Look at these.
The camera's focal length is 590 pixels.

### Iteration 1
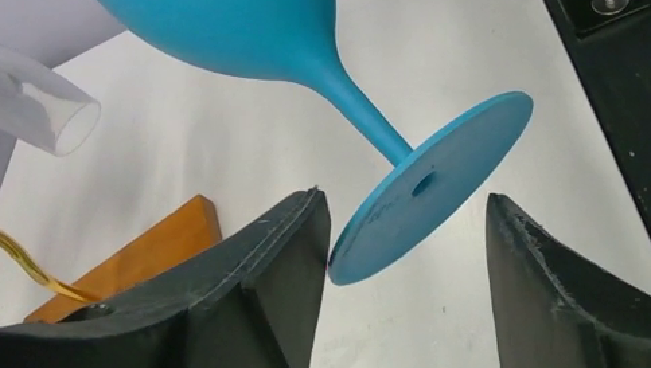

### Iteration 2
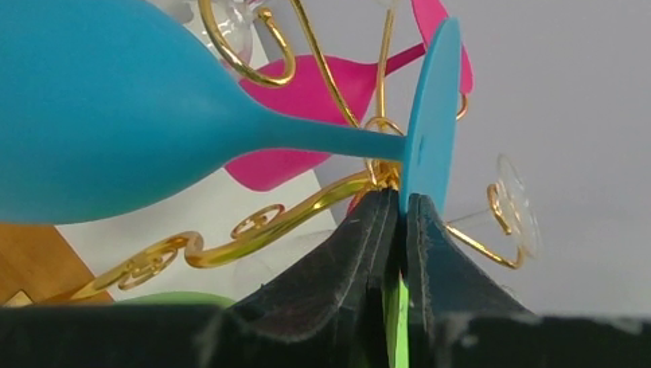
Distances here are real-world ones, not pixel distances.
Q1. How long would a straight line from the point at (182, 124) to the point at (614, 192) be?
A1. 0.698 meters

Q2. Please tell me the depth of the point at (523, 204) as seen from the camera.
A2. 0.370 meters

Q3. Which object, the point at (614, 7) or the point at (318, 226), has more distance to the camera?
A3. The point at (318, 226)

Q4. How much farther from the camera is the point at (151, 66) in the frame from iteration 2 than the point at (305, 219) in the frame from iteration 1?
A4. 0.030 meters

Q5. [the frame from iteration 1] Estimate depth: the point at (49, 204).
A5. 0.737 meters

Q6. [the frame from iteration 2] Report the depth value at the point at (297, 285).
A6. 0.088 meters

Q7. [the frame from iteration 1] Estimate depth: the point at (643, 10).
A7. 0.419 meters

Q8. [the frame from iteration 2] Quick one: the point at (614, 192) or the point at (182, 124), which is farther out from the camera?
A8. The point at (614, 192)

